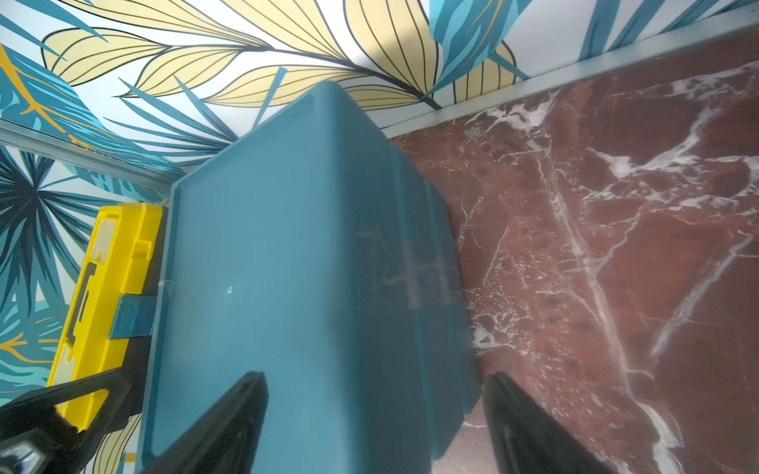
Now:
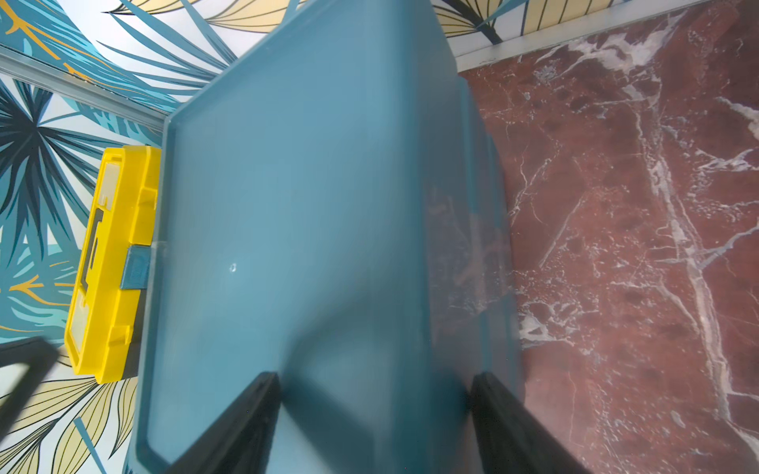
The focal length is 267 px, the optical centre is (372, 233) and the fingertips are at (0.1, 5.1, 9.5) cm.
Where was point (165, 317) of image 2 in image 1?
[168, 341]
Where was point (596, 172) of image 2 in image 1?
[515, 205]
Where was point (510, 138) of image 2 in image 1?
[452, 181]
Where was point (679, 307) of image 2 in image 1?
[584, 306]
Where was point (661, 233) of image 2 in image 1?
[565, 249]
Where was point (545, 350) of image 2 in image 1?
[494, 355]
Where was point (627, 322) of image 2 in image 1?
[551, 323]
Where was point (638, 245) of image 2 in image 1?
[551, 260]
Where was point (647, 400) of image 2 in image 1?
[572, 387]
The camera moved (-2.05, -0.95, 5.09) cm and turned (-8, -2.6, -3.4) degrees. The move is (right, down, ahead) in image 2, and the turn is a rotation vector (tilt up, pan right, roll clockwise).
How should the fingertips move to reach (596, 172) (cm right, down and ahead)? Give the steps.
In image 1: (515, 205)
Lens distortion: small
With the camera's turn undone = (515, 205) rotated by (8, 2.6, 3.4) degrees = (537, 175)
Parallax in x = 537 − 596 = -59 px
Pixels from centre = 537 − 372 = 165 px
Depth = (focal length × move right − pixels from centre × move ahead) / parallax = (267 × (-2.05) − 165 × 5.09) / (-59) = (-547.35 − 839.85) / (-59) = -1387.2 / (-59) = 23.5 cm
Right of the camera ≈ 19.8 cm
Down from the camera ≈ -5.1 cm
From the fingertips = (right, down, depth) − fingertips = (19.8, -5.1, 23.5) − (0.1, 5.1, 9.5) = (19.7, -10.2, 14.0) cm
Is that point where the fingertips would close? no
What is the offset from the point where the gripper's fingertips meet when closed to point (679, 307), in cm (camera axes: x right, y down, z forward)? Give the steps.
In image 1: (584, 306)
Lens distortion: small
With the camera's turn undone = (584, 306) rotated by (8, 2.6, 3.4) degrees = (594, 282)
Parallax in x = 594 − 679 = -85 px
Pixels from centre = 594 − 372 = 222 px
Depth = (focal length × move right − pixels from centre × move ahead) / parallax = (267 × (-2.05) − 222 × 5.09) / (-85) = (-547.35 − 1129.98) / (-85) = -1677.33 / (-85) = 19.7 cm
Right of the camera ≈ 22.7 cm
Down from the camera ≈ 5.2 cm
From the fingertips = (right, down, depth) − fingertips = (22.7, 5.2, 19.7) − (0.1, 5.1, 9.5) = (22.6, 0.1, 10.2) cm
Is that point where the fingertips would close? no
